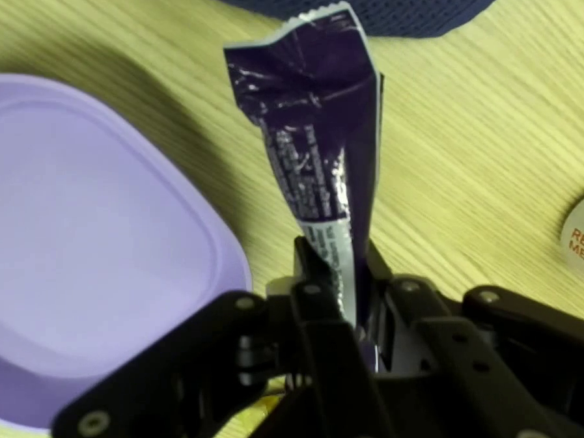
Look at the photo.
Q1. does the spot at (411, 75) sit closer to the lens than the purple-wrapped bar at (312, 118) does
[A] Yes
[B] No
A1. B

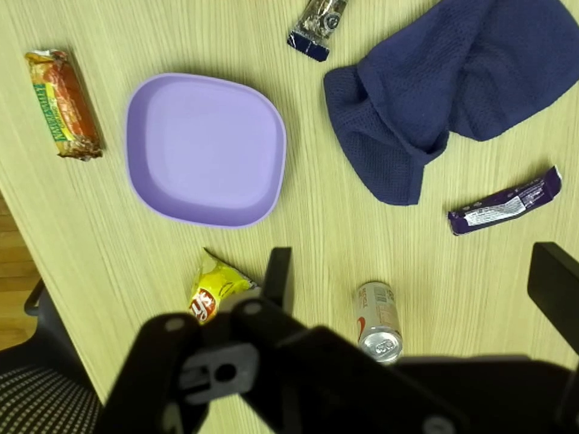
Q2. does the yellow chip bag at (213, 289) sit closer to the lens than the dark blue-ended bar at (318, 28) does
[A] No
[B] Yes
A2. A

